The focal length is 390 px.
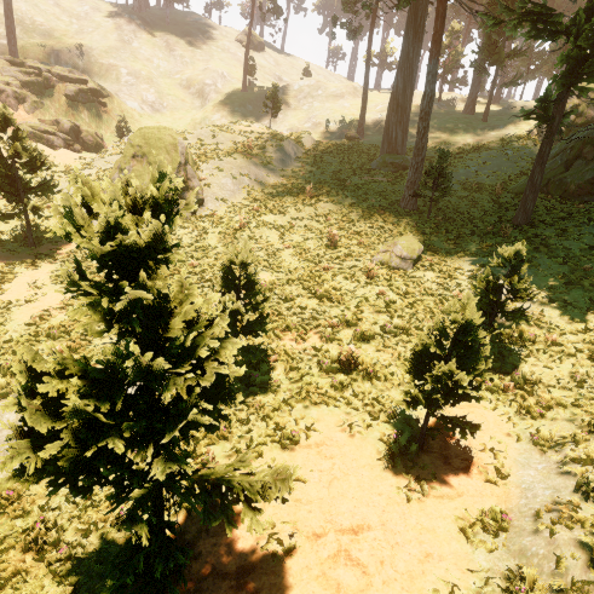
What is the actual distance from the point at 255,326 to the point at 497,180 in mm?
25016

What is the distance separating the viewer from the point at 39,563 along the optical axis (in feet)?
21.2

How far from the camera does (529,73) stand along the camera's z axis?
58.0m

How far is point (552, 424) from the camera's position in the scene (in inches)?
352

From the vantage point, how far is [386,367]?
1090 centimetres

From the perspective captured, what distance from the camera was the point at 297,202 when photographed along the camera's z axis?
22518 mm

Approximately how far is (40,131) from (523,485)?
43060mm

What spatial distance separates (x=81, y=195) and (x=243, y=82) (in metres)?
56.9

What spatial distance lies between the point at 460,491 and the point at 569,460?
2.36 metres

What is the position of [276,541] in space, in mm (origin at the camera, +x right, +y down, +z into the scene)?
(-360, 4333, 6600)

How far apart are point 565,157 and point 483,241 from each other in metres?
9.31

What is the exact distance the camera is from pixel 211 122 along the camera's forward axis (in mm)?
48447

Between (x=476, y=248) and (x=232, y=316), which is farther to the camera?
(x=476, y=248)

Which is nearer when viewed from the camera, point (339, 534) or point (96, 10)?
point (339, 534)

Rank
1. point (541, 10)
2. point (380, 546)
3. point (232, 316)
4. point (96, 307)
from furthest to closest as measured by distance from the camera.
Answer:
point (541, 10), point (232, 316), point (380, 546), point (96, 307)

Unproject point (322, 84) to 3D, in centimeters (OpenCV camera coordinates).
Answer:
(350, -2842, 5386)

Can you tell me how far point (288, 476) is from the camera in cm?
527

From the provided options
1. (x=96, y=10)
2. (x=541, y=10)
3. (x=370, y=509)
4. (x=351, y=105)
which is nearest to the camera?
(x=370, y=509)

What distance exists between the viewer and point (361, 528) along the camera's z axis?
6.79 meters

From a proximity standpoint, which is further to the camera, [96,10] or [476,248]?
[96,10]

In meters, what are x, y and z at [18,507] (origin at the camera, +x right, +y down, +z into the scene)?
(-5.29, 4.03, 7.30)

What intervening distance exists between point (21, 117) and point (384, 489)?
1792 inches

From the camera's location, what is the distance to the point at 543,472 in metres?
7.61
